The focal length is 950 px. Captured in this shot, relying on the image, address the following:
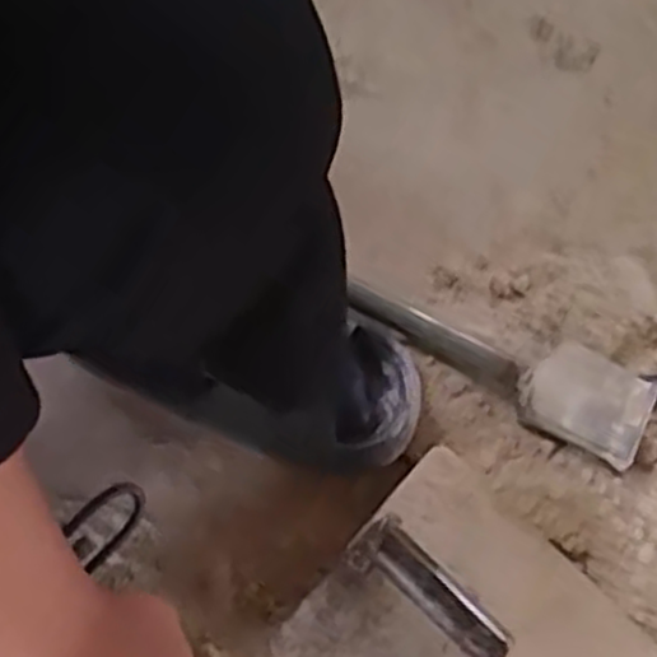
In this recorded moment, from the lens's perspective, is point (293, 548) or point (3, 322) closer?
point (3, 322)

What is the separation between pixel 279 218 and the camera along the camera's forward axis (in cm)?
32.4

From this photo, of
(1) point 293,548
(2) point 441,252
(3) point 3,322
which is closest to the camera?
(3) point 3,322

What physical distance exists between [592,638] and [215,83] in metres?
0.451

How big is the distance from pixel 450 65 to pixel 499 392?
10.71 inches

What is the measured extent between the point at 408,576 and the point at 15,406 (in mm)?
286

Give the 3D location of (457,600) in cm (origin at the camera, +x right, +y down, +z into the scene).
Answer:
(7.3, 14.9, 54.6)

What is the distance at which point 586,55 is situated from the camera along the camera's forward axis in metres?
0.739

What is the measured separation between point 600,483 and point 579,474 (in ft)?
0.044

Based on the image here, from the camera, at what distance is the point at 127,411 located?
0.665 meters

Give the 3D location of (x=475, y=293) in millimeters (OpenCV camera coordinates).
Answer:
(106, -27, 676)

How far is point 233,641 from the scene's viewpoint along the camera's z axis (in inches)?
23.56

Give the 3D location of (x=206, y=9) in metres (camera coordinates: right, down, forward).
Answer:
(-0.039, -0.102, 0.295)

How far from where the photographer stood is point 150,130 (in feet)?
0.988

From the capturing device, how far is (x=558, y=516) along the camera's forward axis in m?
0.609

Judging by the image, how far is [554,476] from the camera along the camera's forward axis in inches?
23.83

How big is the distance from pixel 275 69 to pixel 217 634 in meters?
0.405

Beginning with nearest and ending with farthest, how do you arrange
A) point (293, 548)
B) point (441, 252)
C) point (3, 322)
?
point (3, 322) < point (293, 548) < point (441, 252)

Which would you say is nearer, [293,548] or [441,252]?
[293,548]

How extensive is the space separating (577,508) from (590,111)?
311mm

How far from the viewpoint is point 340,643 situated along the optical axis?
0.581 m

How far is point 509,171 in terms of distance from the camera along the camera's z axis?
71.5 centimetres
